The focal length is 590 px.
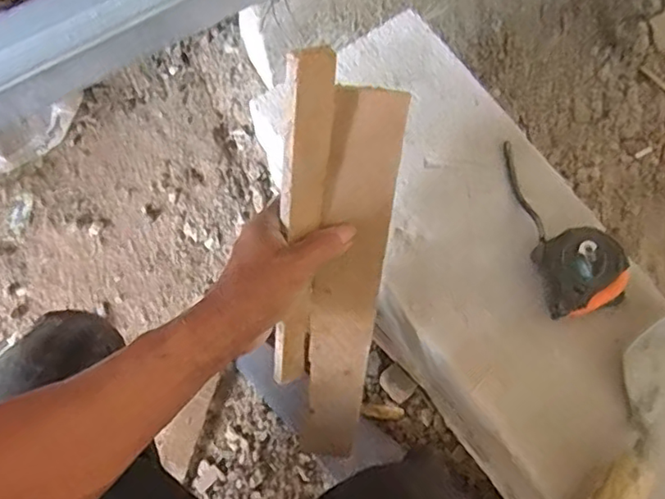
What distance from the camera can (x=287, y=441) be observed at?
0.699 metres

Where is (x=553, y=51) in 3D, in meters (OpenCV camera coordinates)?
(0.309, -0.278, 0.827)

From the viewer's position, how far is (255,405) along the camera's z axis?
71.1 cm

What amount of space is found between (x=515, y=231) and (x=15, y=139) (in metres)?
0.676

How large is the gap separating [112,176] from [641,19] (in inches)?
30.15

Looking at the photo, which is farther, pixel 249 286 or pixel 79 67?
pixel 79 67

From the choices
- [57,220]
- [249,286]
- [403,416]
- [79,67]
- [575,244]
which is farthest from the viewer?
[57,220]

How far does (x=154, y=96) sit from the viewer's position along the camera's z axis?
81.3 cm

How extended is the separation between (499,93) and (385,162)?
0.478 m

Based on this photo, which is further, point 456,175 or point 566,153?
point 566,153

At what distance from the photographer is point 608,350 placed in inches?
19.58

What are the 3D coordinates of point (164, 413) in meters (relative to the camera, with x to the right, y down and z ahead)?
(-0.106, 0.103, 0.370)

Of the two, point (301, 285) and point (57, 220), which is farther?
point (57, 220)

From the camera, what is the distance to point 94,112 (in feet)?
2.692

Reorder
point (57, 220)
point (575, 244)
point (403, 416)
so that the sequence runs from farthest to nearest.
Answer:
point (57, 220)
point (403, 416)
point (575, 244)

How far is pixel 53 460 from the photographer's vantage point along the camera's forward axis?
0.323 meters

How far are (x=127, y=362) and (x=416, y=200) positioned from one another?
29.8 centimetres

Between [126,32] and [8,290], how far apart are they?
0.451m

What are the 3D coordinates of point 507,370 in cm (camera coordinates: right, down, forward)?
(14.7, 10.2, 49.6)

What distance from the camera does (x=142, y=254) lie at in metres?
0.750

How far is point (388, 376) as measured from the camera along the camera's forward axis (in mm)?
697

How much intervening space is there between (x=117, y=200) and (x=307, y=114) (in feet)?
1.587

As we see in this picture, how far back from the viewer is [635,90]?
2.705ft
